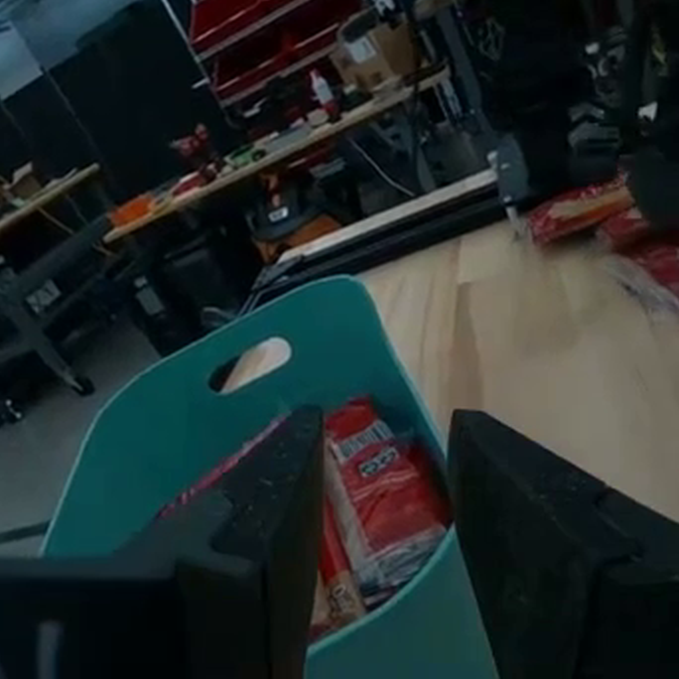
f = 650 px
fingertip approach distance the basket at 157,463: 25.8 cm
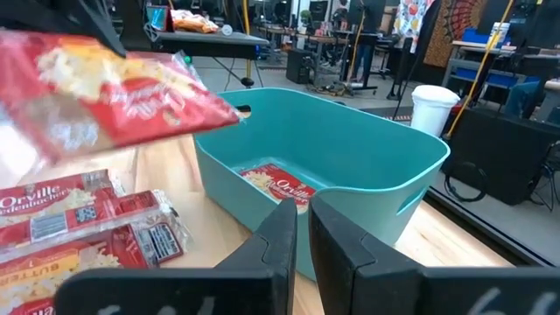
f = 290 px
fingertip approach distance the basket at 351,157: 26.5 cm
